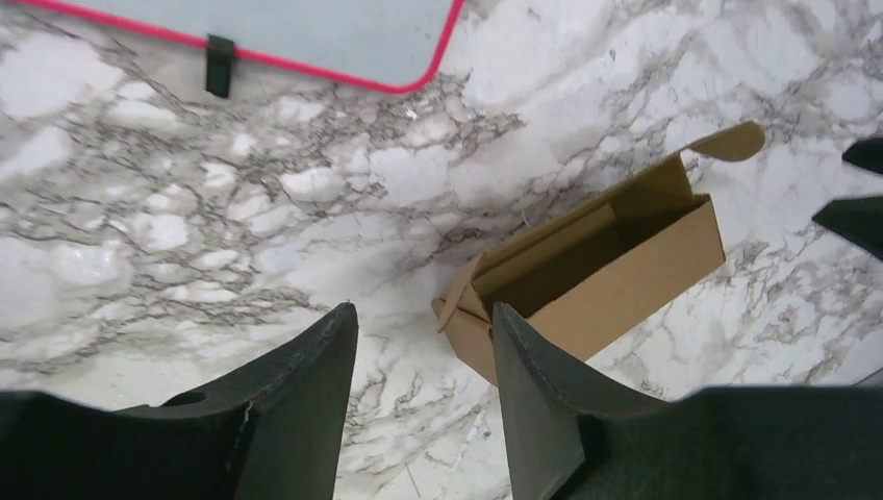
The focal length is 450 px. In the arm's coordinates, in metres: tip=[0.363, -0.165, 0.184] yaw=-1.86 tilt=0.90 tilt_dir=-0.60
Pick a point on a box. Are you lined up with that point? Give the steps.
Box: at (540, 271)
Going straight down, the gripper lands at: (343, 275)
Error right in the image ≈ 0.153 m
Error up in the image ≈ 0.000 m
Image right, in the arm's axes = (cos(yaw), sin(yaw)) = (cos(-1.86), sin(-1.86)) = (-0.285, -0.958)
Image up, in the arm's axes = (-sin(yaw), cos(yaw)) = (0.958, -0.285)
Move = error right × image right + error up × image up = 0.153 × (-0.285, -0.958) + 0.000 × (0.958, -0.285) = (-0.044, -0.147) m
Target = tip + move = (0.363, -0.165) + (-0.044, -0.147) = (0.319, -0.312) m
Distance to move = √((-0.044)² + (-0.147)²) = 0.153 m
Lined up (within 0.02 m)? 0.153 ≥ 0.02, so no
